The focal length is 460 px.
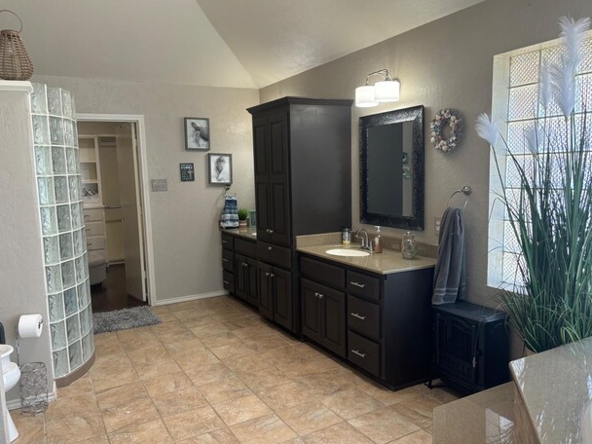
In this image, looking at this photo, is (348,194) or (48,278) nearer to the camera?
(48,278)

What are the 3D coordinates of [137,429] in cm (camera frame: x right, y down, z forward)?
(-95, 125, 276)

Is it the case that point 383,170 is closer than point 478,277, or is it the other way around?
point 478,277

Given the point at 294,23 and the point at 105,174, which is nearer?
the point at 294,23

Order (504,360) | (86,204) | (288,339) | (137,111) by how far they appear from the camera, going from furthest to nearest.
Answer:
(86,204) > (137,111) > (288,339) > (504,360)

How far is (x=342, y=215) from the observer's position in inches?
166

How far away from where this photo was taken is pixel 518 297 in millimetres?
2165

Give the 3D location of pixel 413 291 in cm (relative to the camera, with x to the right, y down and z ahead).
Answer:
(80, 47, 315)

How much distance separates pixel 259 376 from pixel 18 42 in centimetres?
281

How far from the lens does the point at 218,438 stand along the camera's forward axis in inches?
104

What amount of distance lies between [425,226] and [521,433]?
2.06 metres

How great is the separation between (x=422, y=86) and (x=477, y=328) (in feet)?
5.73

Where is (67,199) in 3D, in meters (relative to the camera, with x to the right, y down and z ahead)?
(-1.69, -0.17, 3.41)

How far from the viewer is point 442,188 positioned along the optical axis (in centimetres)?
327

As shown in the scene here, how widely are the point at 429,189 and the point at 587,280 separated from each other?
62.4 inches

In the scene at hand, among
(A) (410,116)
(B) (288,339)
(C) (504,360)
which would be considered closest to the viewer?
(C) (504,360)

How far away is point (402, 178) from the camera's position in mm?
3617

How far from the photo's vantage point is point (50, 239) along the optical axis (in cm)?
322

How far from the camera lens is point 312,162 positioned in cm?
401

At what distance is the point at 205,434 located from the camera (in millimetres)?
2676

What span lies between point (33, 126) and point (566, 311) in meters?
3.28

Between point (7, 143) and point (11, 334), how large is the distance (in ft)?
4.07

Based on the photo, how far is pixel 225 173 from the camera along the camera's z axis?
217 inches
